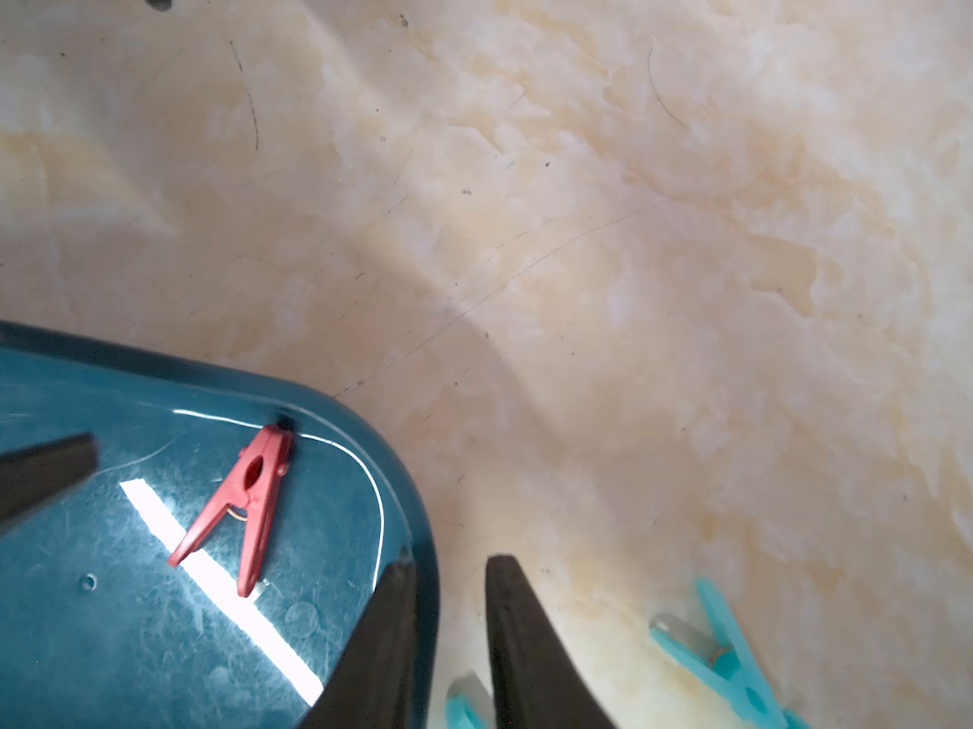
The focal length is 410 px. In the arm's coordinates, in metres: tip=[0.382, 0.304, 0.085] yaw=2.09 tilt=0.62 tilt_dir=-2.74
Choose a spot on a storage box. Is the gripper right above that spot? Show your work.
Storage box: pixel (17, 599)
Where the gripper would land: (442, 527)
Error right in the image ≈ -0.150 m
Error up in the image ≈ -0.020 m
Image right, in the arm's axes = (cos(yaw), sin(yaw)) = (cos(2.09), sin(2.09)) = (-0.496, 0.868)
Image up, in the arm's axes = (-sin(yaw), cos(yaw)) = (-0.868, -0.496)
Move = error right × image right + error up × image up = -0.150 × (-0.496, 0.868) + (-0.020) × (-0.868, -0.496) = (0.092, -0.120) m
Goal = tip + move = (0.382, 0.304) + (0.092, -0.120) = (0.474, 0.184) m
Length of the move = √(0.092² + (-0.120)²) = 0.151 m
Lined up (within 0.02 m)? 0.151 ≥ 0.02, so no
